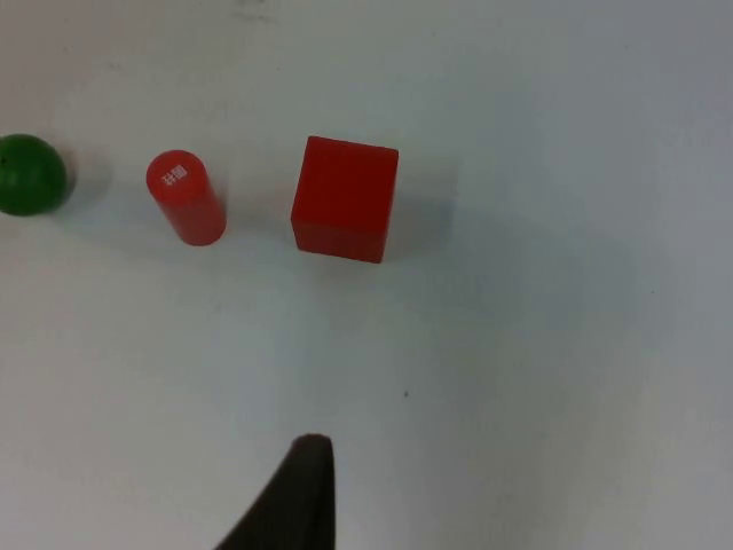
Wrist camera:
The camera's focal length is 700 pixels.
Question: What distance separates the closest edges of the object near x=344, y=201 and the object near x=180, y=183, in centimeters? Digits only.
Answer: 4.1

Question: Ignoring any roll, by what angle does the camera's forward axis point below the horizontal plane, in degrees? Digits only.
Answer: 71

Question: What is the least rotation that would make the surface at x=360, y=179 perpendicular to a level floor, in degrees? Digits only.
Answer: 90

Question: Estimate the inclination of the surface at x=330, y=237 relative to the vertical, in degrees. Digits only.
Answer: 4

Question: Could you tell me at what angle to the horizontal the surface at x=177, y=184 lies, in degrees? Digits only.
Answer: 5

